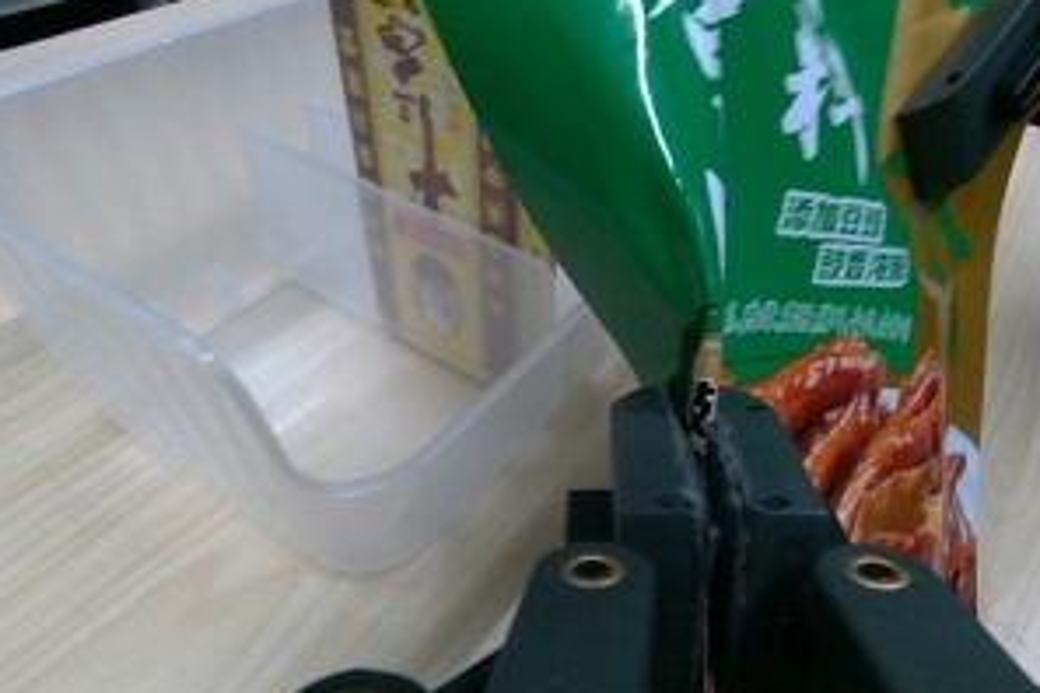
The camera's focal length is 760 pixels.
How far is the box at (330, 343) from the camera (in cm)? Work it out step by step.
Actual size ≈ 16.4 cm
Edge pixels: (94, 58), (462, 503)
Size in the image = √((462 - 94)² + (503 - 58)²) = 577 px
Distance from the camera = focal length · actual size / size in the image = 760 · 16.4 / 577 = 21.6 cm
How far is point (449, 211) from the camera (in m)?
0.221
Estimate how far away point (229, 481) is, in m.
0.199
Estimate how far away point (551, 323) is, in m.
0.224
